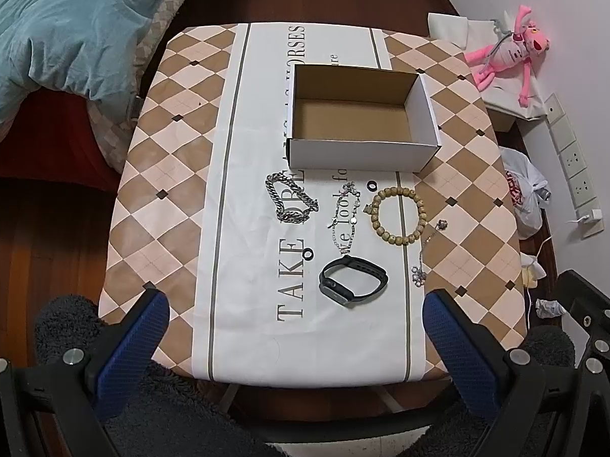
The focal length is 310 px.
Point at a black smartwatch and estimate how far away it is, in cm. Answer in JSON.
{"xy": [340, 294], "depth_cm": 31.4}
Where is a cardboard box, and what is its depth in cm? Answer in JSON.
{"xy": [351, 118], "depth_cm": 42.1}
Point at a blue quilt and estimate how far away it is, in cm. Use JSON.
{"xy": [60, 9], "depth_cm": 32.8}
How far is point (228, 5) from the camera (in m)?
1.198
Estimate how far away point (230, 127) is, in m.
0.414
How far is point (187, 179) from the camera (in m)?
0.385
